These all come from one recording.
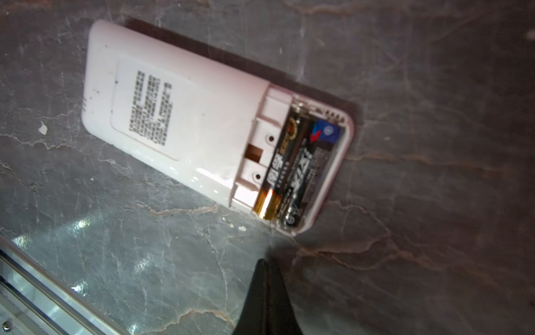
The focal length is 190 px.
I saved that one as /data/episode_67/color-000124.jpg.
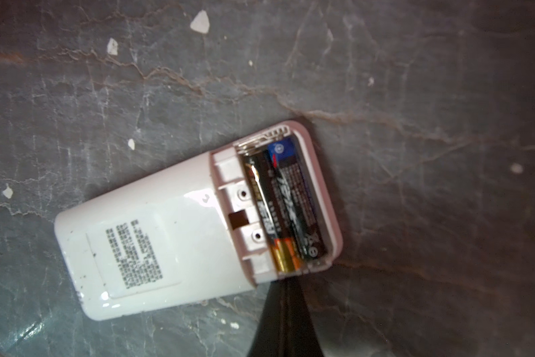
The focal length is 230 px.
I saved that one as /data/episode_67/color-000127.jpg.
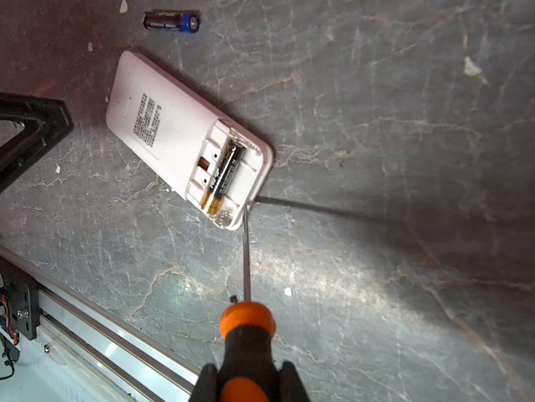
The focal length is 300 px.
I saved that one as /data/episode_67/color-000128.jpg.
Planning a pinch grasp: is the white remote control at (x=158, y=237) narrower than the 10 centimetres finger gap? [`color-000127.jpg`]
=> yes
